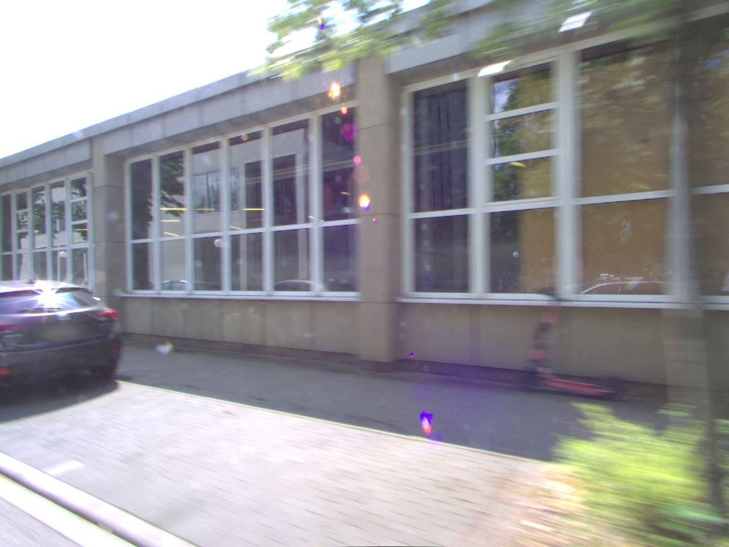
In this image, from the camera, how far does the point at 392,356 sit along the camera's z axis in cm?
644

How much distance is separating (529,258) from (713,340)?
3999mm

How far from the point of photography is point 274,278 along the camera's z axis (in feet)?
27.6

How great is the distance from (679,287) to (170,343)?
31.1ft

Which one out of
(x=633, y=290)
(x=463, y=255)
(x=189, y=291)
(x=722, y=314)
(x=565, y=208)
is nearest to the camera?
(x=722, y=314)

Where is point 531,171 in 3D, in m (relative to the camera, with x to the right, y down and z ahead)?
(2.23, -1.30, 5.86)

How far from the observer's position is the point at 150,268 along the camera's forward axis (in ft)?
37.0

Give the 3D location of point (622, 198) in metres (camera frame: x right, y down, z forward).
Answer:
(3.07, -0.86, 5.17)

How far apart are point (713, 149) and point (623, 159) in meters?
3.62

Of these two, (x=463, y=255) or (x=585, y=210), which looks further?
(x=463, y=255)

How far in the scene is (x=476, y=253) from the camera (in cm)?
618

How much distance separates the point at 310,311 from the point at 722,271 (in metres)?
6.30

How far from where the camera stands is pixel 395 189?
6.56 metres

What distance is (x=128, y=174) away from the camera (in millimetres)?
11120

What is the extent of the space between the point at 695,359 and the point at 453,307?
285cm

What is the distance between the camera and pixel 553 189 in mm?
5707

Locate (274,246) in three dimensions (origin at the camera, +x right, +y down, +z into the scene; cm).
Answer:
(-166, -48, 844)

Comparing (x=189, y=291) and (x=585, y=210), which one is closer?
(x=585, y=210)

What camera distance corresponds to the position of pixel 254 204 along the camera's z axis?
24.8 metres

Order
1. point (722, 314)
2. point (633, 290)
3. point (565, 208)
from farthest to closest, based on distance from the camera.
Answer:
point (565, 208)
point (633, 290)
point (722, 314)

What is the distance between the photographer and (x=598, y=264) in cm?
539

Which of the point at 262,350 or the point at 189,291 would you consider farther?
the point at 189,291

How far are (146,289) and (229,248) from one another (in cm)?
302
